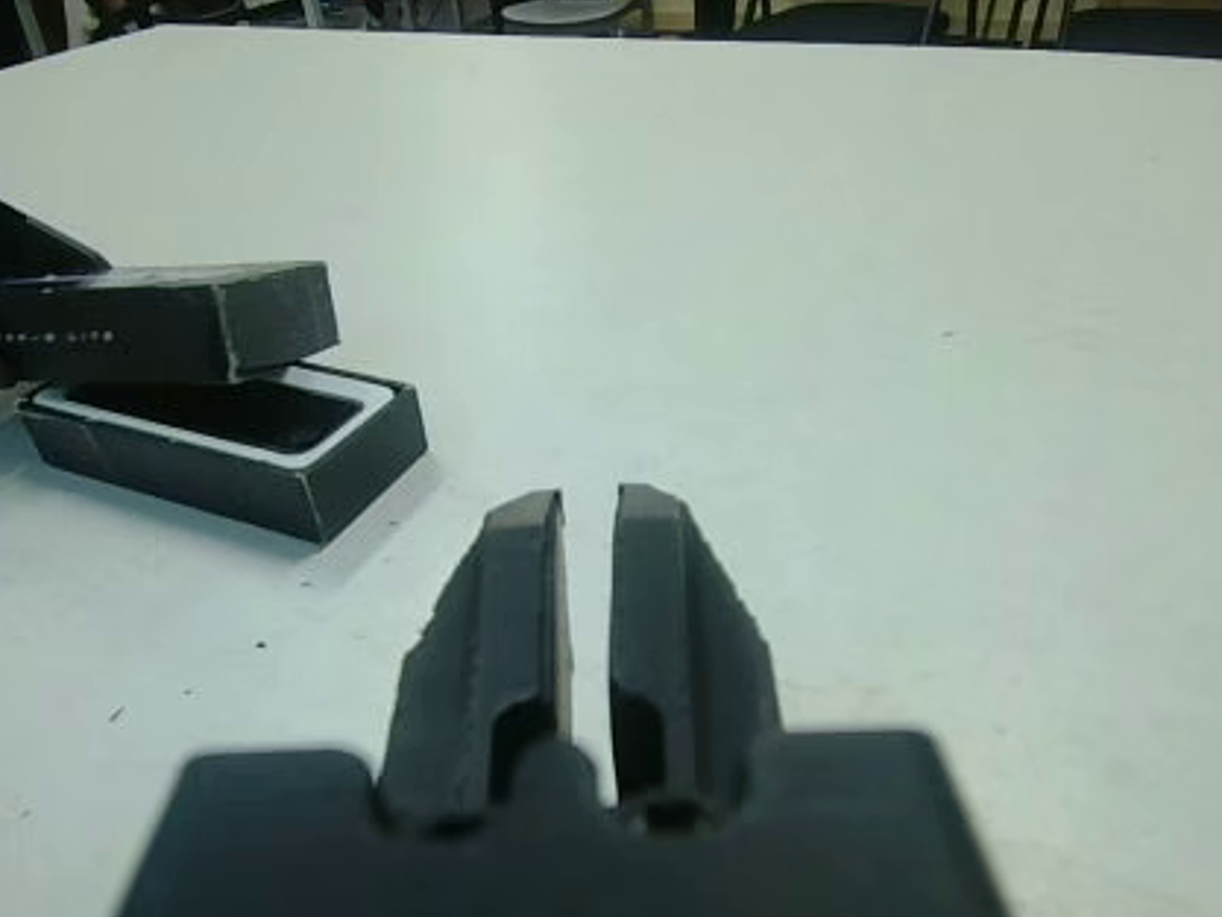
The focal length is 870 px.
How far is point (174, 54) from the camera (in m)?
0.756
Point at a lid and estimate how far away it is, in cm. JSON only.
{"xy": [159, 317], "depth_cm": 23.2}
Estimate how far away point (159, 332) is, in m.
0.233
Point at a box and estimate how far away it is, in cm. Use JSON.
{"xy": [247, 458], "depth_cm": 21.8}
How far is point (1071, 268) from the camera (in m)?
0.318
